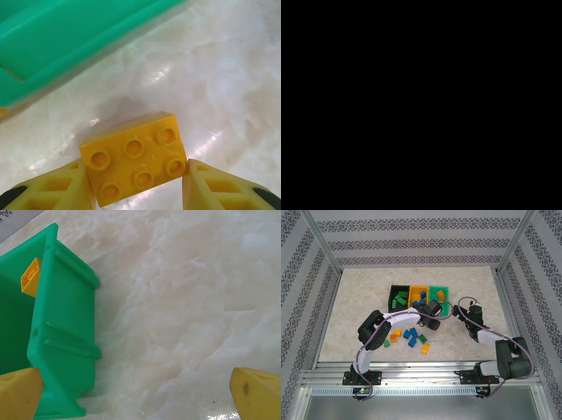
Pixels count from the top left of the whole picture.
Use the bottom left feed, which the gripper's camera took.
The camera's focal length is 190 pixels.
Tool tip moves 3.5 inches along its heading. Still short of the yellow lego at (30, 273) afterwards? Yes.
Tool tip moves 6 inches along its heading. Still short of the green container at (62, 332) afterwards? No.
Estimate the left/right move needed to align the gripper with the yellow lego at (30, 273). Left 5 inches.
left or right to line up w/ the green container at (62, 332)? Left.
In the camera's picture, would you move the gripper up or down to point at the yellow lego at (30, 273)? Up.
